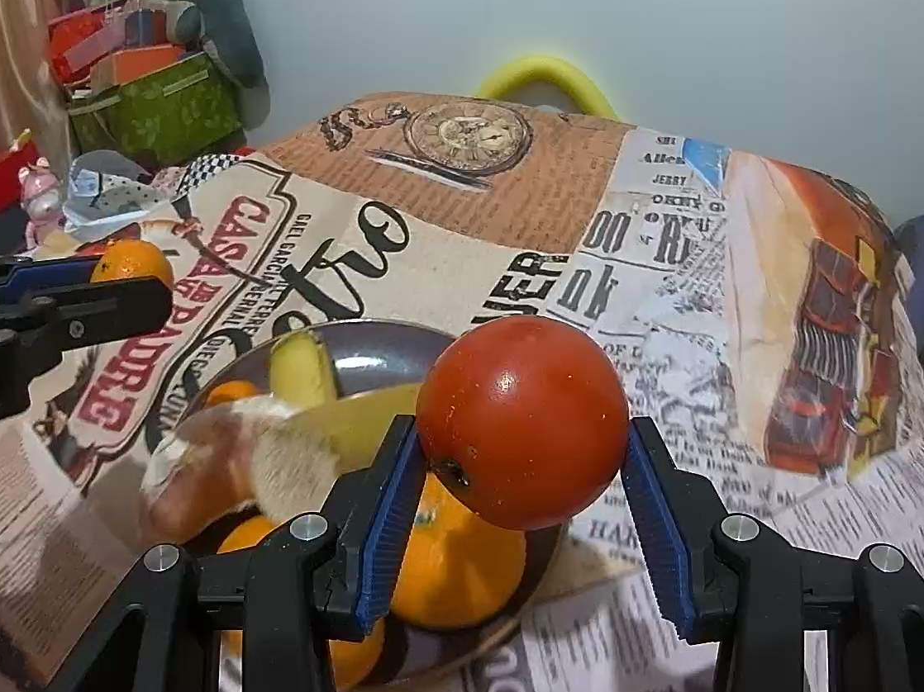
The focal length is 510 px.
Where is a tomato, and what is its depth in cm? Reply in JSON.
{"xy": [522, 417], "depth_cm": 9.6}
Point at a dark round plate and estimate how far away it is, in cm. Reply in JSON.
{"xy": [375, 353], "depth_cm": 26.9}
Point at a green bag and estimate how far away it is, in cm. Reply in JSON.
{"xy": [173, 111], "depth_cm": 113.5}
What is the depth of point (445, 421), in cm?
10.0
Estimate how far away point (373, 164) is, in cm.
45.3
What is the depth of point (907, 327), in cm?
37.5
